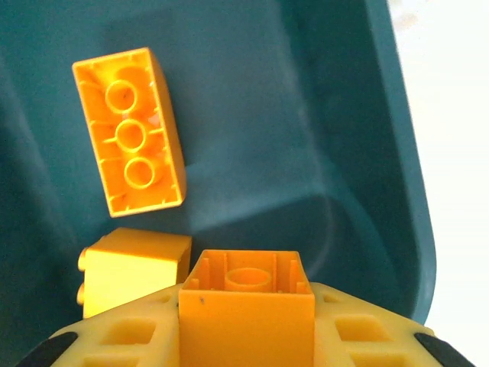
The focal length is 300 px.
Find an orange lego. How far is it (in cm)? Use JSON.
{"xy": [123, 91], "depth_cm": 12.5}
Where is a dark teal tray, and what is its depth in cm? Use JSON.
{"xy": [287, 88], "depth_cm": 14.1}
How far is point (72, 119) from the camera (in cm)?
14.4
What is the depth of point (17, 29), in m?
0.137
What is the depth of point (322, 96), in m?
0.127
